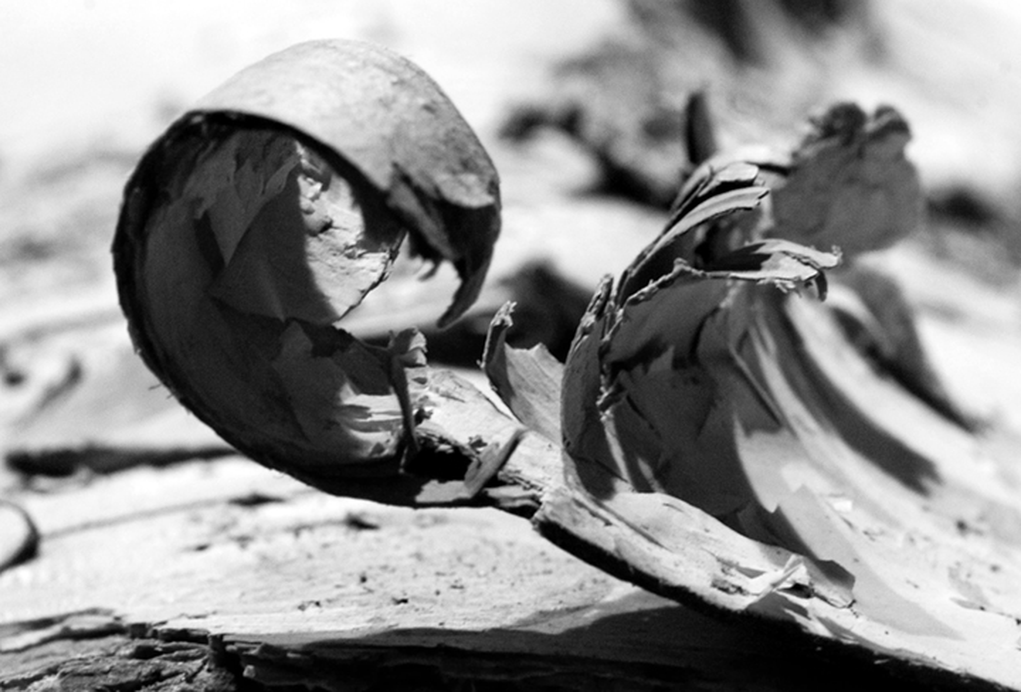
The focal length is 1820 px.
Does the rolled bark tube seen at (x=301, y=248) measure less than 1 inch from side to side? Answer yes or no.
No

